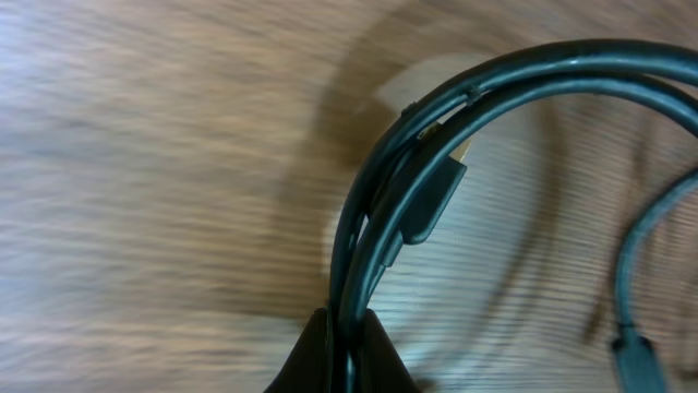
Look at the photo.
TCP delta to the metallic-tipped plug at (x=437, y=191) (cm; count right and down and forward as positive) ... [2.3, -3.5, 0.9]
